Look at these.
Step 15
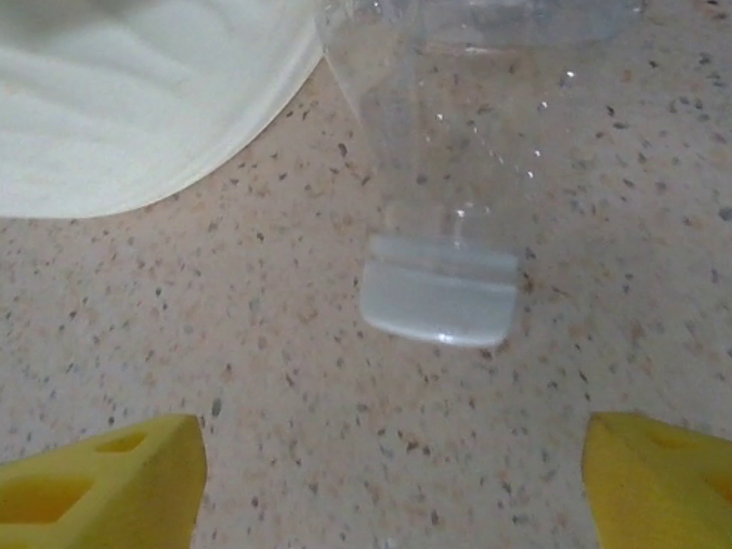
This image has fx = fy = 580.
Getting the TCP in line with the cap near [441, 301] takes 0.9 centimetres right and 1.1 centimetres up.
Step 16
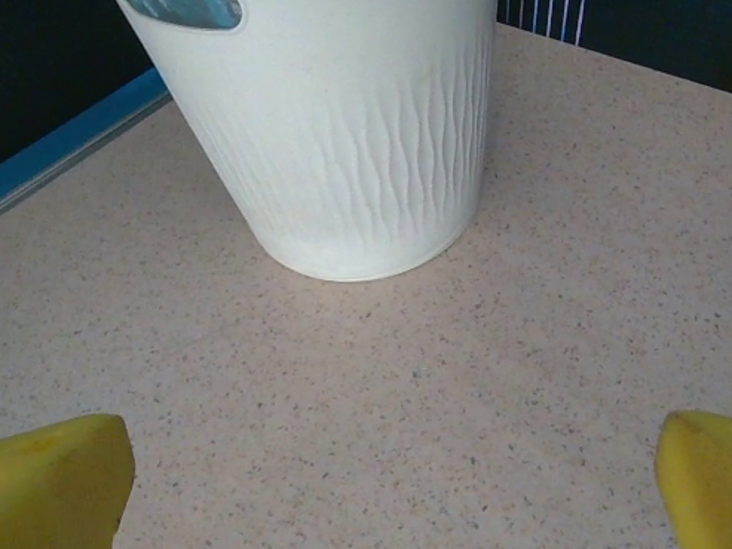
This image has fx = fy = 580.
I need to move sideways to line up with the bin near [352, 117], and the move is 2.1 centimetres left.
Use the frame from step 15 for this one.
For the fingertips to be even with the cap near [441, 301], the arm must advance 2.4 centimetres.
